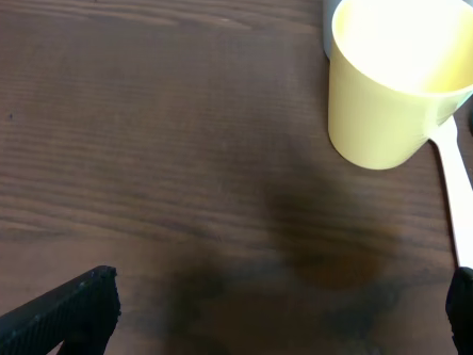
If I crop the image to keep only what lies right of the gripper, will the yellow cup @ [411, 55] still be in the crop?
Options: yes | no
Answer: yes
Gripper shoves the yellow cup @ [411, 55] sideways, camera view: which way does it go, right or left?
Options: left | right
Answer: right
